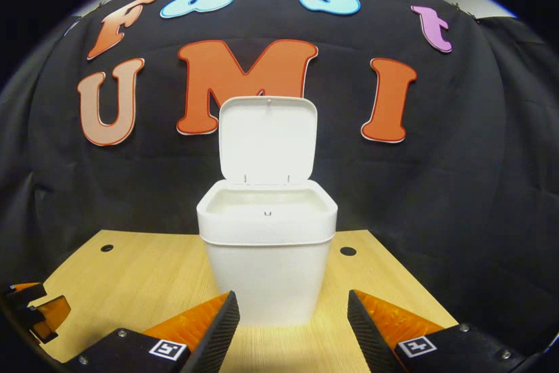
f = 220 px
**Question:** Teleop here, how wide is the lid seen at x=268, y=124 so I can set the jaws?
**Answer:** I'd estimate 187 mm.

